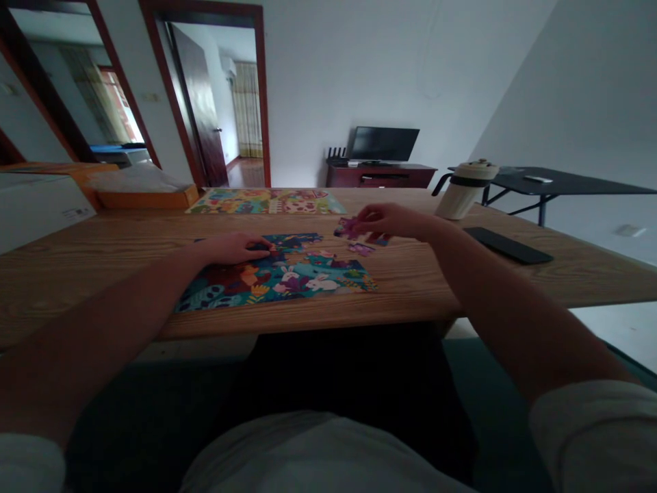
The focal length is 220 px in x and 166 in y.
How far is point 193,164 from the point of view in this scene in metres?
2.294

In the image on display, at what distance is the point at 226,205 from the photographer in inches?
24.73

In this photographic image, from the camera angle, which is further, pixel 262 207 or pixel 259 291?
pixel 262 207

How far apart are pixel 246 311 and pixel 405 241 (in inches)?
15.82

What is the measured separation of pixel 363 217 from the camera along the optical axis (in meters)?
0.395

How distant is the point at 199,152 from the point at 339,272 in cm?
289.7

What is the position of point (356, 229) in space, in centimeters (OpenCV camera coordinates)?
(4.8, -4.0, 39.5)

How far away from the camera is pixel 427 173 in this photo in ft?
9.253

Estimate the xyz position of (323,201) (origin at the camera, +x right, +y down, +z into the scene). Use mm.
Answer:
(-20, -204, 741)

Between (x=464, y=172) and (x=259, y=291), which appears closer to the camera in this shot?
(x=259, y=291)

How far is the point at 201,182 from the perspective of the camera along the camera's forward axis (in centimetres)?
253.3

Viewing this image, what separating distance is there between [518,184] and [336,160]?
171.7 cm

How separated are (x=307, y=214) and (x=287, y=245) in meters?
0.212

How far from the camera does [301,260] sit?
15.89 inches

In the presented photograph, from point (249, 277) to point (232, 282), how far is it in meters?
0.029

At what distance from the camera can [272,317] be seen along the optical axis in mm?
286

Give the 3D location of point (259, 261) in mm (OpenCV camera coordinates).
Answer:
(-126, 36, 386)

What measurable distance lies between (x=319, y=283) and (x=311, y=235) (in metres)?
0.189

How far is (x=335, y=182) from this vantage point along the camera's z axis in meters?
2.511

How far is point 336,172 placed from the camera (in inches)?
98.85
